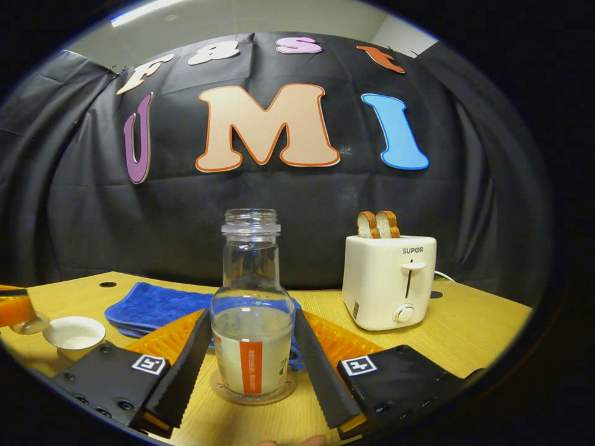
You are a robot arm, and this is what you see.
- From this vantage point, how far off is the point at (129,283)? Use millimeters.
= 401
- Distance of the point at (198,98) relative to the point at (316,126)? Use millimeters.
= 384
- Would you say the point at (316,126) lies more than 1000mm from where the camera is?
= No.
- distance from camera to the point at (211,157)? Use millimeters.
= 439
- quick q: the point at (124,174) farther from cam than the point at (191,318)?
= Yes.
- Estimate how far from the lens the point at (168,202) is. Use millimeters.
= 454
- What is the Euclidean distance between the point at (124,174) and the point at (129,283)? Use millimeters.
= 405
